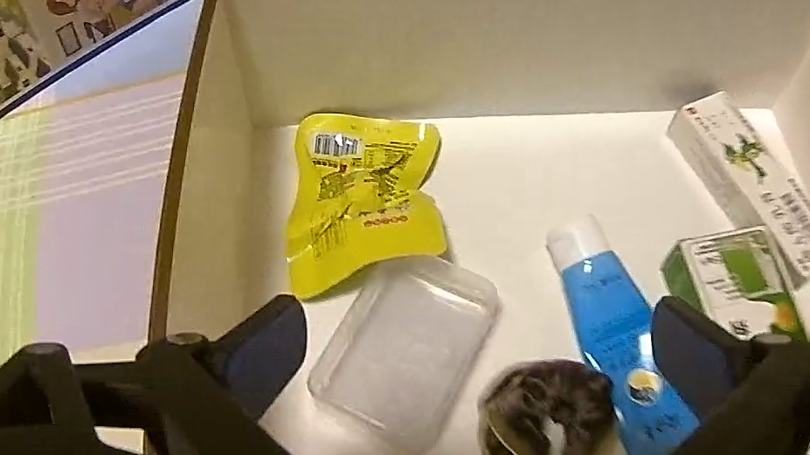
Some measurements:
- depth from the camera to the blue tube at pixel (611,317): 11.8 in
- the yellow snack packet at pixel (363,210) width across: 2.9 in
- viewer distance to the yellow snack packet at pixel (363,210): 12.4 in
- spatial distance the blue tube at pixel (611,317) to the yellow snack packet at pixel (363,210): 5.1 in
